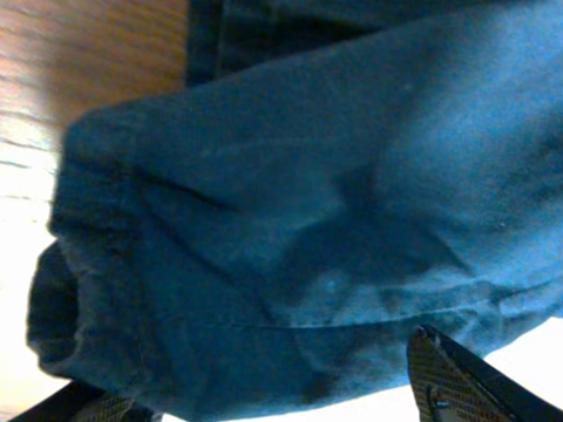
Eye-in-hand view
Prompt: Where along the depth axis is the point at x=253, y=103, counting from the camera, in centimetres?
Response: I'd estimate 10.7 centimetres.

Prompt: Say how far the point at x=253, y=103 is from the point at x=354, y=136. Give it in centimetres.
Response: Roughly 3.2 centimetres in a straight line.

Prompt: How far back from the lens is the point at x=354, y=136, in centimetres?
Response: I'd estimate 11.6 centimetres.

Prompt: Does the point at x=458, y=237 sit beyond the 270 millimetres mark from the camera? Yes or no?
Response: no

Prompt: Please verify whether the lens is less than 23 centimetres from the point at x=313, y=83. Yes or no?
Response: yes

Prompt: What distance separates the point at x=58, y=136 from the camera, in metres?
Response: Roughly 0.102 metres from the viewpoint.

